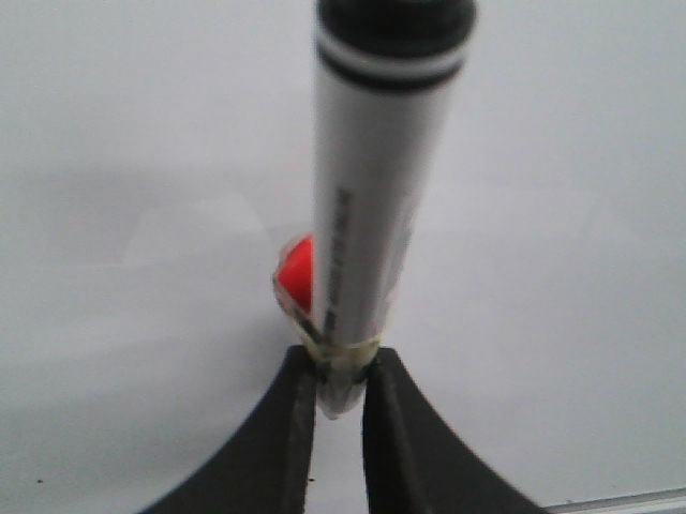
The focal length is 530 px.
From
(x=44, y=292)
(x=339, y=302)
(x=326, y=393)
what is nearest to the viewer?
(x=339, y=302)

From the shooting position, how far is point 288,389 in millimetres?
91

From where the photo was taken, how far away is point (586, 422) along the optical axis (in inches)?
7.71

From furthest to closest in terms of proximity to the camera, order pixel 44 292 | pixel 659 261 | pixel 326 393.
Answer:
pixel 659 261 → pixel 44 292 → pixel 326 393

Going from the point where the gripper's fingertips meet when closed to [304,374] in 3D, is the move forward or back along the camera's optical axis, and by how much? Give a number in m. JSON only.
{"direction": "back", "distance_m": 0.019}

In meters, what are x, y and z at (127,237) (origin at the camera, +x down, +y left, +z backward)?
(0.000, 0.056, -0.137)

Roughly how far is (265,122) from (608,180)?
0.321ft

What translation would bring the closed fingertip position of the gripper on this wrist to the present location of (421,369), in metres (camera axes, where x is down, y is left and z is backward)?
(0.011, -0.026, -0.058)

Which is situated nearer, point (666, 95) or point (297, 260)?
point (297, 260)

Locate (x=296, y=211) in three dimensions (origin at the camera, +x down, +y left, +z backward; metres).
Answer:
(-0.007, 0.013, -0.143)

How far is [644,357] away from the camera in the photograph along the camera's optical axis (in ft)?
0.611

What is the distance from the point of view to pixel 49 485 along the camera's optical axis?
174 millimetres

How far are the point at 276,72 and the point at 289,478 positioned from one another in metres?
0.098

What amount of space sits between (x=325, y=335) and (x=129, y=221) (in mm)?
67

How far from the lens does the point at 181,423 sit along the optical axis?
6.58 inches

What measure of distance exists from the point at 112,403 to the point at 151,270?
0.048 metres

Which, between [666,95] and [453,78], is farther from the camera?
[666,95]

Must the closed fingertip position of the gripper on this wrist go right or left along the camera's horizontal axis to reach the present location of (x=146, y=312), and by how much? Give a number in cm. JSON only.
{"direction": "left", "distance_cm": 5.4}

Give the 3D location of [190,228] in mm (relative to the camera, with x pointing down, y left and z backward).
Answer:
(-2, 40, -139)

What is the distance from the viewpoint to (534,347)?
0.175m

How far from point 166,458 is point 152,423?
16mm

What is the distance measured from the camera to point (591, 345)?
0.179m

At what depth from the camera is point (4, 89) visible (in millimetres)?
120

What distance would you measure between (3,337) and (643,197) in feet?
0.606

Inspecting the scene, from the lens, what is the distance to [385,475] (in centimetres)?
8.5

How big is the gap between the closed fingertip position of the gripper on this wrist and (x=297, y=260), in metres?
0.031
